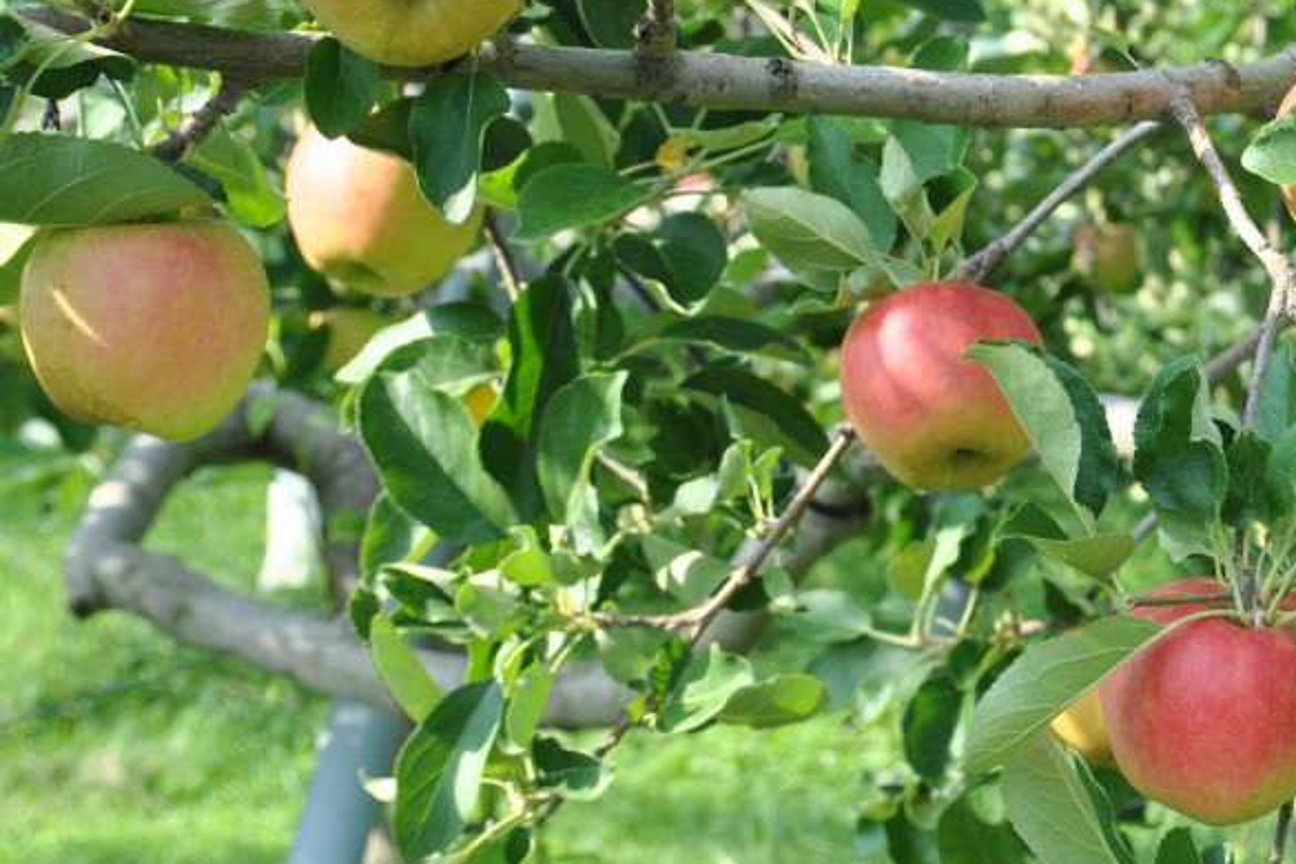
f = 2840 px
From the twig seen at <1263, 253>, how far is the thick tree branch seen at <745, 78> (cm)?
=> 19.4
